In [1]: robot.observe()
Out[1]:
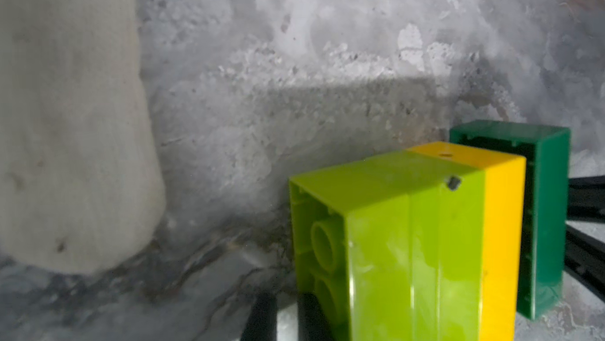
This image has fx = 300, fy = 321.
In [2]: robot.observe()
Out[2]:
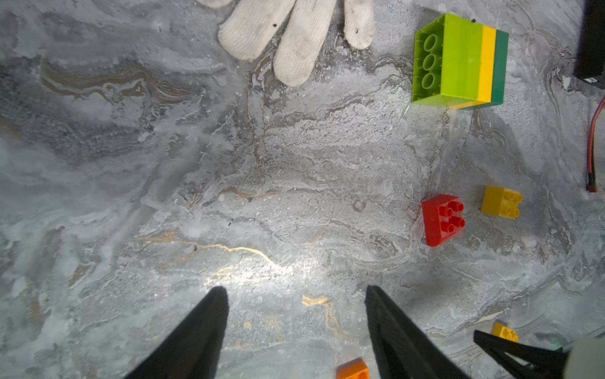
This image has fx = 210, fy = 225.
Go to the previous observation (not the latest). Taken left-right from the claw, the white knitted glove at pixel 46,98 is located 49 mm to the left.
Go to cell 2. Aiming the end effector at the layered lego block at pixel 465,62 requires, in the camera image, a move up.
